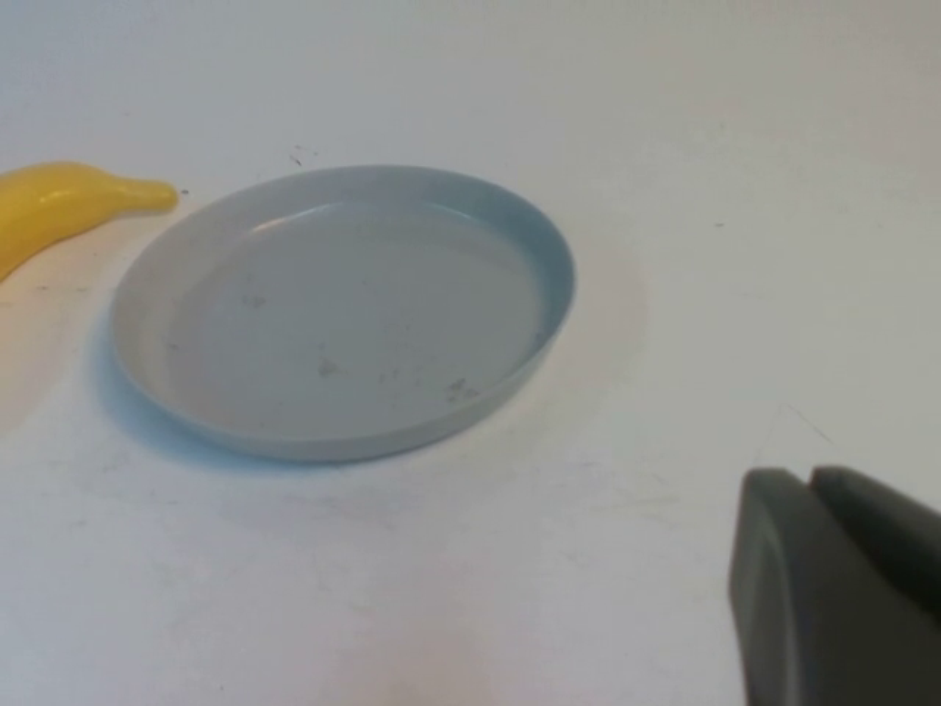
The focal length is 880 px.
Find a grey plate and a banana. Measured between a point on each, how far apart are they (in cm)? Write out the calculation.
Grey plate: at (334, 315), depth ≈ 36.3 cm
Banana: at (53, 202), depth ≈ 40.0 cm
Offset across the image ≈ 14.0 cm
Depth offset = 40.0 − 36.3 = 3.7 cm
Straight-line distance = √(offset across the image² + depth offset²) = √(14.0² + 3.7²) = 14.5 cm
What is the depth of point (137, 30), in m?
0.60
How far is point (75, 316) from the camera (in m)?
0.37
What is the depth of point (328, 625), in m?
0.26
